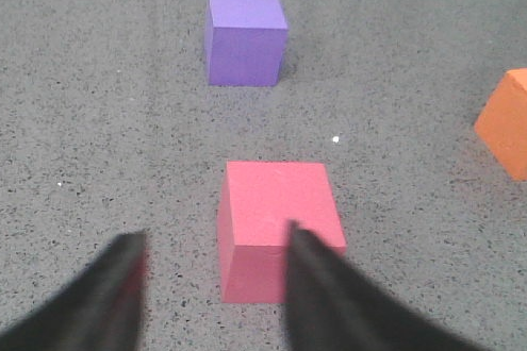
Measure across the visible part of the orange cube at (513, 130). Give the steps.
Physical span ~ 8.3 cm
Endpoints: (513, 69), (513, 179)
Span in pixels = 179 - 69 = 110 px
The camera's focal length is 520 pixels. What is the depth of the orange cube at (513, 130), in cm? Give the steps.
Depth = focal length * physical span / span in pixels = 520 * 8.3 / 110 = 39.2 cm
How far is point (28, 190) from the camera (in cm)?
36.0
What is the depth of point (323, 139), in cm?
42.0
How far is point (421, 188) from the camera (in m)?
0.39
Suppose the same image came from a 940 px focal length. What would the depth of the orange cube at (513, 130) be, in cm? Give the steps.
Depth = focal length * physical span / span in pixels = 940 * 8.3 / 110 = 70.9 cm
